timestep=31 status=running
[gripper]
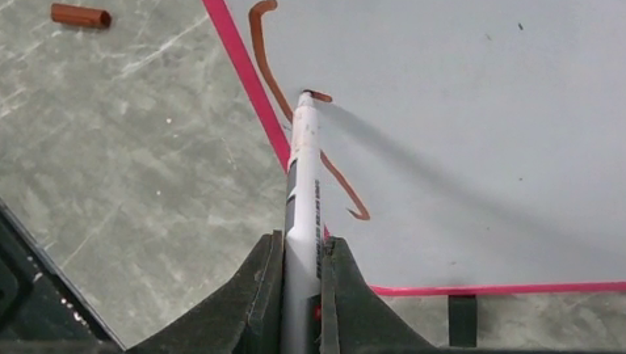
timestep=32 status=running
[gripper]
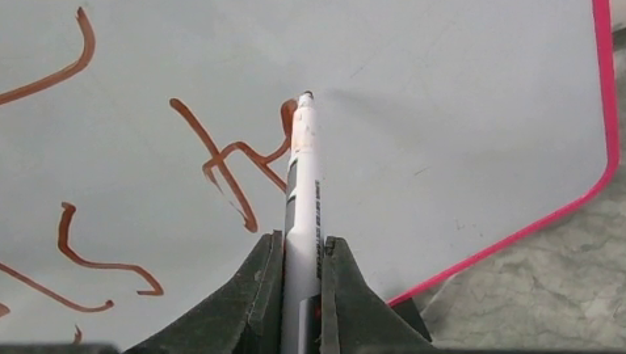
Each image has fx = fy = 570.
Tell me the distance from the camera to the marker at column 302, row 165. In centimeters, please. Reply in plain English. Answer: The camera is separated from the marker at column 302, row 165 by 15.6 cm.
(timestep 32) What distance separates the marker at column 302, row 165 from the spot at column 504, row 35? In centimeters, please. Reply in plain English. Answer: The distance separating the marker at column 302, row 165 and the spot at column 504, row 35 is roughly 9.4 cm.
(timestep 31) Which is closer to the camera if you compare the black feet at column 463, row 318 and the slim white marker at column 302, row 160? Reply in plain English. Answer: Of the slim white marker at column 302, row 160 and the black feet at column 463, row 318, the one nearer the lens is the slim white marker.
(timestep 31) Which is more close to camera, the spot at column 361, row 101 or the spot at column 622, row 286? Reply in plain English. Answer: Comparing how far the spot at column 361, row 101 and the spot at column 622, row 286 are from the camera, the nearer is the spot at column 361, row 101.
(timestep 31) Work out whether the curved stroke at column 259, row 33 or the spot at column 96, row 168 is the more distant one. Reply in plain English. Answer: Comparing the spot at column 96, row 168 and the curved stroke at column 259, row 33, the more distant object is the spot at column 96, row 168.
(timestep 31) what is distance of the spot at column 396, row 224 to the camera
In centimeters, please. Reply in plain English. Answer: The spot at column 396, row 224 appears at a camera distance of 23.6 cm.
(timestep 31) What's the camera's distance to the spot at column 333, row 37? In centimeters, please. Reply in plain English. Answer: The distance from the camera to the spot at column 333, row 37 is 16.2 cm.
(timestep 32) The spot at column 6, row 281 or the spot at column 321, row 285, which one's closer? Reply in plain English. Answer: When the spot at column 321, row 285 and the spot at column 6, row 281 are compared by distance to the camera, the closer is the spot at column 321, row 285.
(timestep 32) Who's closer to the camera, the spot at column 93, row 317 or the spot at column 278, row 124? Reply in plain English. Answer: Of the spot at column 93, row 317 and the spot at column 278, row 124, the shallower in depth is the spot at column 278, row 124.
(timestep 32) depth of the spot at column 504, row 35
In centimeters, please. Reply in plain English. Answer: The distance from the camera to the spot at column 504, row 35 is 19.8 cm.
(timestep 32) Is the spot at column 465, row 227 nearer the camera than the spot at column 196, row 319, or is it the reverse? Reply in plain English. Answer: Checking the spot at column 465, row 227 against the spot at column 196, row 319, the one with less depth is the spot at column 196, row 319.
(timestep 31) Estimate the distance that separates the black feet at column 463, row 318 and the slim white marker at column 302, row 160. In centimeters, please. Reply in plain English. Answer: The black feet at column 463, row 318 and the slim white marker at column 302, row 160 are 14.9 cm apart.
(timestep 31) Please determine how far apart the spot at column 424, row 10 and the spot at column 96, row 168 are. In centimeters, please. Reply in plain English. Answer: A straight line from the spot at column 424, row 10 to the spot at column 96, row 168 would be 27.5 cm long.
